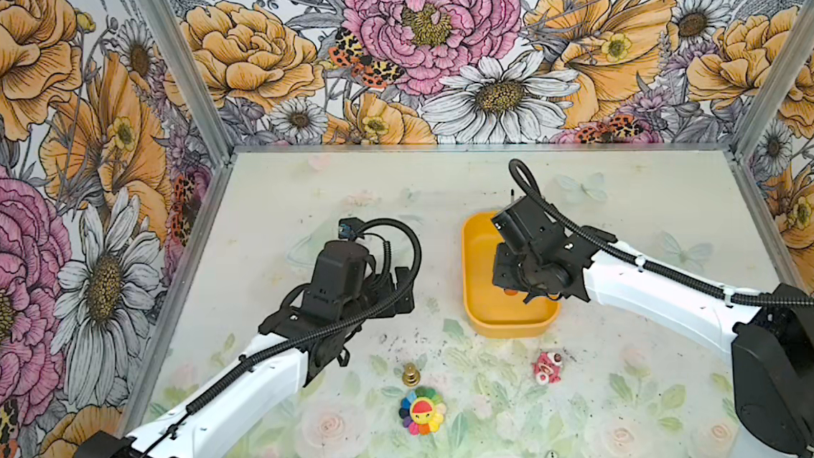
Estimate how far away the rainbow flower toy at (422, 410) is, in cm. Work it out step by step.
Endpoints: (422, 383), (422, 436)
Physical size ≈ 7.8 cm
Size in the image = 436 − 383 = 53 px
Focal length ≈ 550 px
Distance = focal length × physical size / size in the image = 550 × 7.8 / 53 = 80.9 cm
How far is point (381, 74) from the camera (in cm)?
112.7
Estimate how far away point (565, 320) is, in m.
0.962
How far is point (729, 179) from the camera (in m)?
1.209
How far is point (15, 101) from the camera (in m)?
0.689
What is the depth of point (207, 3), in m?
1.001
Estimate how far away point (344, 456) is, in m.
0.825
